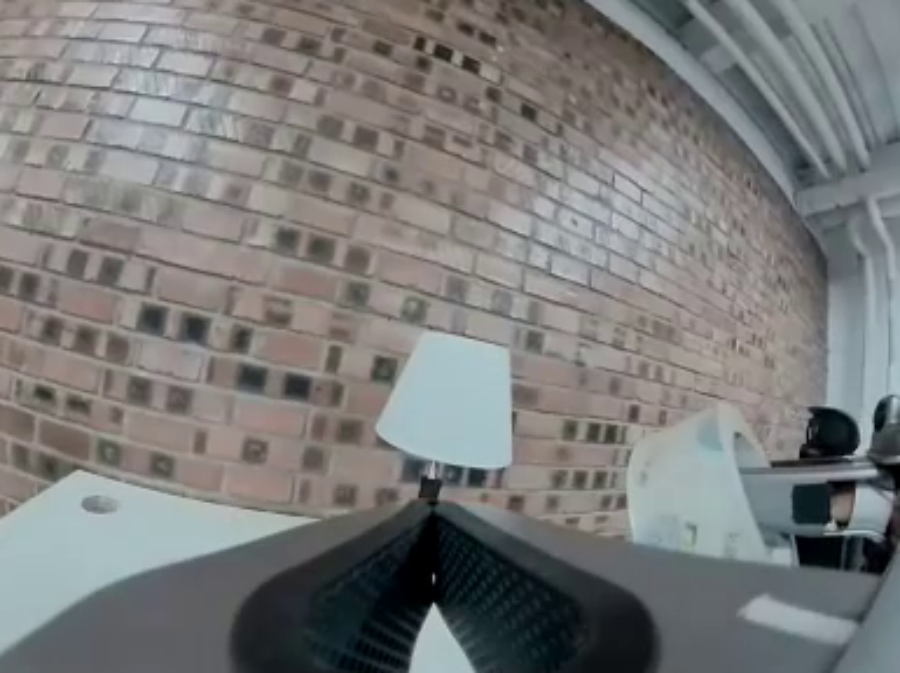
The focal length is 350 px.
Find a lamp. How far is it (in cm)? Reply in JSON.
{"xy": [445, 414], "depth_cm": 45.0}
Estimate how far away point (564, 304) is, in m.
0.760
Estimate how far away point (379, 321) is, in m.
0.619
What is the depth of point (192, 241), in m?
0.517
